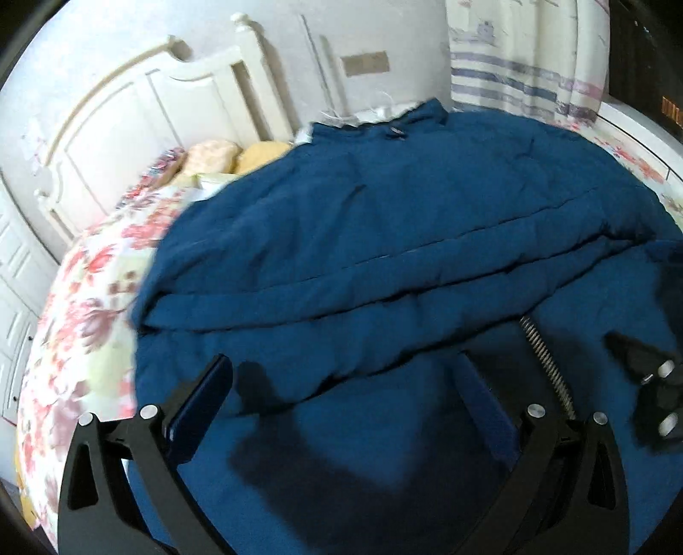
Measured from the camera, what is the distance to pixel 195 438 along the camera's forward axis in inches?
2.74

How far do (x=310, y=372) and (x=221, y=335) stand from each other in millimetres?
54

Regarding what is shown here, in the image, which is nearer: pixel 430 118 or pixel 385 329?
pixel 385 329

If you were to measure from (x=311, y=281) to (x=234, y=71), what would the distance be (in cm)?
101.6

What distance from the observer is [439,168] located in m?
0.155

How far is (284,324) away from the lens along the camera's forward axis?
12.5cm

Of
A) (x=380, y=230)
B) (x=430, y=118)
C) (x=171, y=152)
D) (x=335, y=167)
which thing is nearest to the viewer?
(x=380, y=230)

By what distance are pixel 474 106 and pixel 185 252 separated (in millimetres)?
894

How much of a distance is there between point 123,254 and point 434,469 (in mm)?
365

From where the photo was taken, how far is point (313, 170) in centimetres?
20.4

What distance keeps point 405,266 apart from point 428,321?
28 mm

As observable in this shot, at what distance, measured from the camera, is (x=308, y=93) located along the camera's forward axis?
2.710ft

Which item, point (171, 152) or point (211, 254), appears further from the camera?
point (171, 152)

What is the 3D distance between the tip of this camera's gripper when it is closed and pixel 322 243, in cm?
5.7

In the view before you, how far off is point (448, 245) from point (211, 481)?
17.1 centimetres

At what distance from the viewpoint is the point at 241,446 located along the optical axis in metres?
0.106

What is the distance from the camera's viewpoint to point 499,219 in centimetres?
11.9

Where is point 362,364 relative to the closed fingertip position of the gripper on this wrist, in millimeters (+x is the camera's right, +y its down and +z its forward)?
(8, 1, -18)

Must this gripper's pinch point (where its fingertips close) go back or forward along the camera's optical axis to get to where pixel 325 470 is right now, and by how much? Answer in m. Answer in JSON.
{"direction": "back", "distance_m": 0.037}

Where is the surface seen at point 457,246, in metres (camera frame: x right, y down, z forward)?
(0.054, -0.017, 0.118)

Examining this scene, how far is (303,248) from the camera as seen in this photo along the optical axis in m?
0.138

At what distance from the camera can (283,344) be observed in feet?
0.398

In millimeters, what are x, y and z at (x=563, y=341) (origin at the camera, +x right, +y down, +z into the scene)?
(113, 30, 99)

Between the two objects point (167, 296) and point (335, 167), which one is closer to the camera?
point (167, 296)

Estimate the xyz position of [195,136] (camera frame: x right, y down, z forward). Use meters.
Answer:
(-0.600, -0.594, 0.830)

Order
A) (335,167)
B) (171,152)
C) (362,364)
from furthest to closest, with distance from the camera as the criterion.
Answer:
(171,152)
(335,167)
(362,364)

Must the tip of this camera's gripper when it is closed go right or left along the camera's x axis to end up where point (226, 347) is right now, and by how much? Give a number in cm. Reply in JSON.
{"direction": "left", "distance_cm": 6.1}
